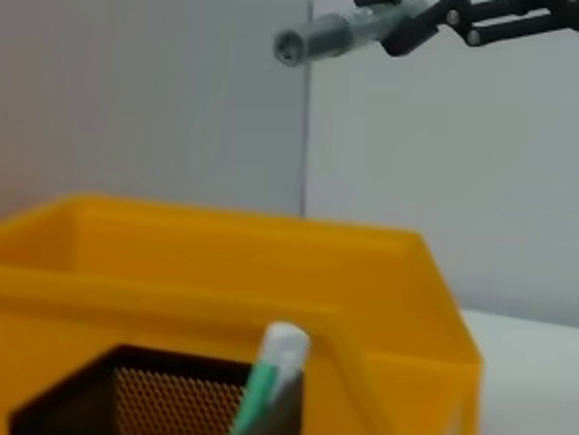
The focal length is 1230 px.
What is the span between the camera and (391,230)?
59.1cm

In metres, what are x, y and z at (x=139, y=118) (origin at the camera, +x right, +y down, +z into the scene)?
(-0.087, -0.057, 0.717)

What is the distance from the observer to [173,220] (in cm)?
62.1

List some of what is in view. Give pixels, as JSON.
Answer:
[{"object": "silvery art knife", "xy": [336, 33]}]

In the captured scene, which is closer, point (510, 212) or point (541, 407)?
point (541, 407)

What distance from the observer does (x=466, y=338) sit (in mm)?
591

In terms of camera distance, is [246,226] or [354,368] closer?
[354,368]

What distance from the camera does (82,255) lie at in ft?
2.08

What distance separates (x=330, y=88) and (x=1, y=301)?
454mm

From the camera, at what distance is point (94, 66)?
66.9cm

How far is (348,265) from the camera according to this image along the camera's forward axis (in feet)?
1.96

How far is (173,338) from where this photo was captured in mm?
493

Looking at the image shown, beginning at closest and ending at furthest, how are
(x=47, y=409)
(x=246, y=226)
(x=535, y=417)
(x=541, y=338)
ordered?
(x=47, y=409) < (x=246, y=226) < (x=535, y=417) < (x=541, y=338)

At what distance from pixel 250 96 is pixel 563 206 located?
0.24m

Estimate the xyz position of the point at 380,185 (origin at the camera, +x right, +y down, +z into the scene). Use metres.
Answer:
(0.068, -0.023, 0.923)

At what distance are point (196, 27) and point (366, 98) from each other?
192 mm

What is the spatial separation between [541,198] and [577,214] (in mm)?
28

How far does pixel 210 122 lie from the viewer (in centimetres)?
79.6
